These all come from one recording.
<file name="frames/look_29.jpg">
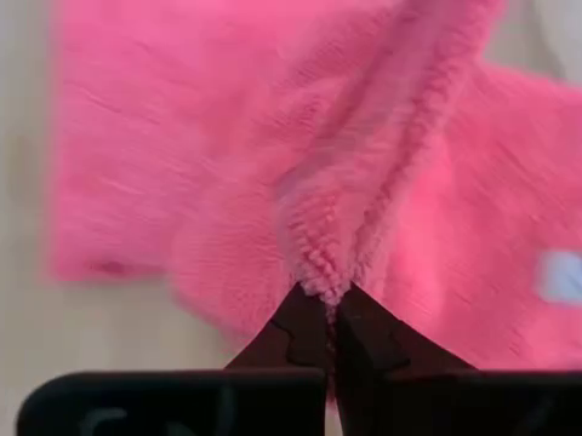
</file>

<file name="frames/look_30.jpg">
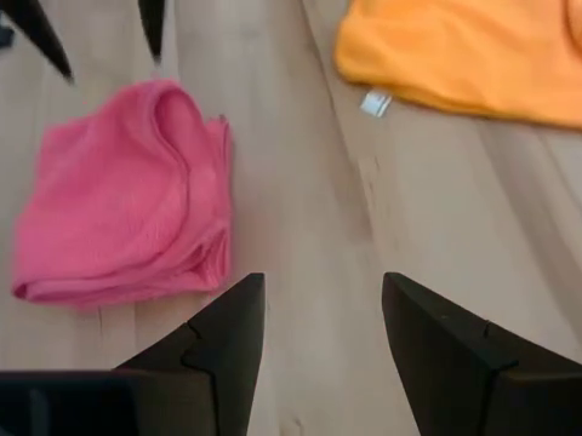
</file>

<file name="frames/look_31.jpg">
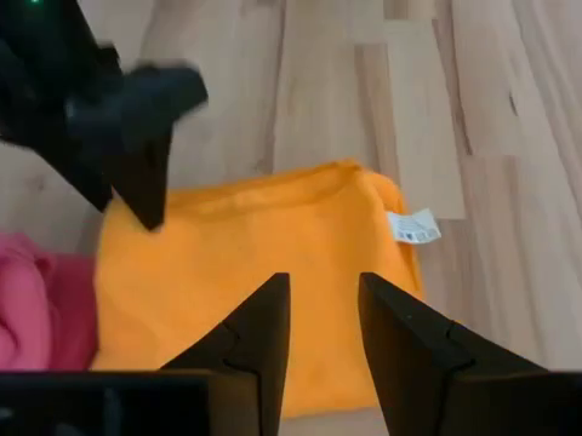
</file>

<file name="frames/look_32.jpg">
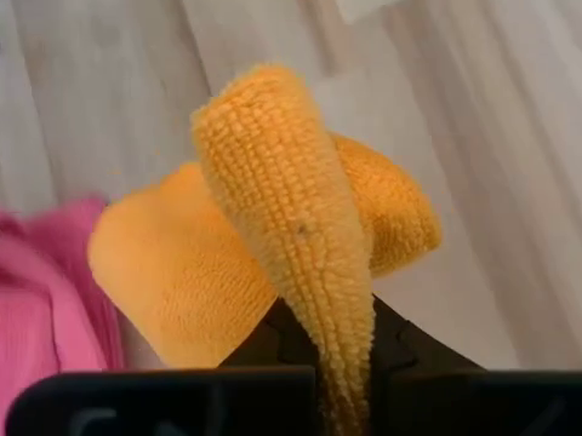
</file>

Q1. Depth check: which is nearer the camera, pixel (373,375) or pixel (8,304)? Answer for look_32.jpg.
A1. pixel (373,375)

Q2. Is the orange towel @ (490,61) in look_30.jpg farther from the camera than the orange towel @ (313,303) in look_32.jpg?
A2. yes

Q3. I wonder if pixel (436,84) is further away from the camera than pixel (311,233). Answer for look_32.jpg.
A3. yes

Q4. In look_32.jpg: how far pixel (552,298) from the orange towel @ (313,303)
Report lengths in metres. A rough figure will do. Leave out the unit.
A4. 0.17

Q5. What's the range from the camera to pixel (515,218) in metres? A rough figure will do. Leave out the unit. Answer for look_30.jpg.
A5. 0.30

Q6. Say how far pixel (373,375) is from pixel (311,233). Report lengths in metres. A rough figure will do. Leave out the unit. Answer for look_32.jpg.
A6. 0.03

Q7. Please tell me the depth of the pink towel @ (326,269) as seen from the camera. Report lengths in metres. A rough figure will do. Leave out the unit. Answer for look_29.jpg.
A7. 0.10

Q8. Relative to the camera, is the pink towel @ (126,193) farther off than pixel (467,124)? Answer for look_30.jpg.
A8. no

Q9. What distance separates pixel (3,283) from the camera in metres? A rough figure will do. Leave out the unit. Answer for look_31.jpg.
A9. 0.22

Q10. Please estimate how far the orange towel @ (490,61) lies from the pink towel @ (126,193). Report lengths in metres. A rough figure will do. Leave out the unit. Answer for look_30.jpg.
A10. 0.34

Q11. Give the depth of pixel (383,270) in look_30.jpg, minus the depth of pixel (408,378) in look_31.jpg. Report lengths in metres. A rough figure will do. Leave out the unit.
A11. 0.22

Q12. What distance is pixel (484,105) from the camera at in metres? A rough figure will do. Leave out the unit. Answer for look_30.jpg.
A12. 0.34

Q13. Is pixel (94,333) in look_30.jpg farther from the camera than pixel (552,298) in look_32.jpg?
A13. yes

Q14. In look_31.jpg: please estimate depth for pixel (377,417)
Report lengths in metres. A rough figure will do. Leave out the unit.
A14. 0.22

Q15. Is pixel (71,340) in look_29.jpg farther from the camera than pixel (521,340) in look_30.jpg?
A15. yes

